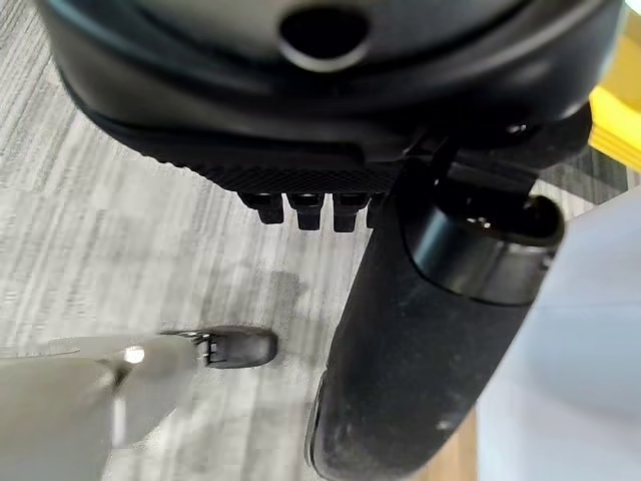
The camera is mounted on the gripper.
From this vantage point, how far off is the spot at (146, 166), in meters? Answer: Looks like 0.577 m.
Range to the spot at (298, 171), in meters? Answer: Roughly 0.076 m.
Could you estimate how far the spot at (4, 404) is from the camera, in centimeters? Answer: The depth is 11.8 cm.
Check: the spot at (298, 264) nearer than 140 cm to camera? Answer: yep
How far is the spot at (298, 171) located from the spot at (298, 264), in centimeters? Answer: I get 53.1 cm.
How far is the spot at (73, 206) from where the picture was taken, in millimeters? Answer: About 541 mm from the camera.
